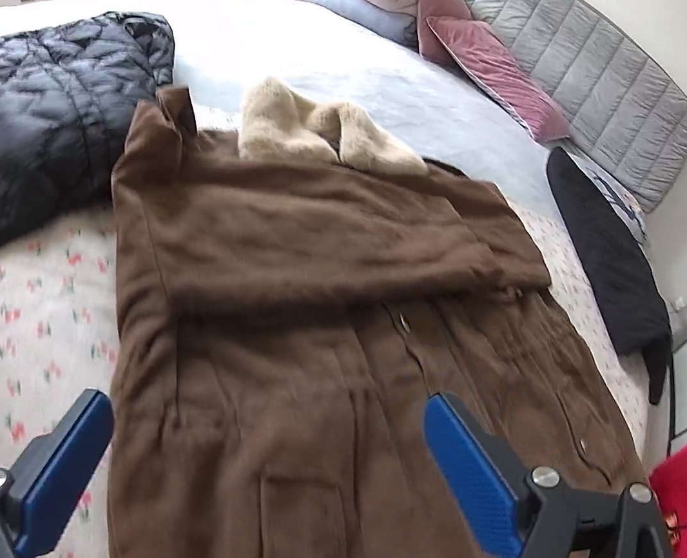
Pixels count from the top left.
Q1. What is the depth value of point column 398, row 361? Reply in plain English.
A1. The camera is 319 mm from point column 398, row 361.

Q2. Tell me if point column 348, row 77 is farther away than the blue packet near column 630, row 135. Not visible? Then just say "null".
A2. null

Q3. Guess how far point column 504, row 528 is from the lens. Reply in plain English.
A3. Close to 68 mm.

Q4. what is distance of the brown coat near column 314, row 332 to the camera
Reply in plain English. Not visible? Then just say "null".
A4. Its depth is about 299 mm.

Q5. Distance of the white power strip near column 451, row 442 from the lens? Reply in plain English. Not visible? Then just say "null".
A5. null

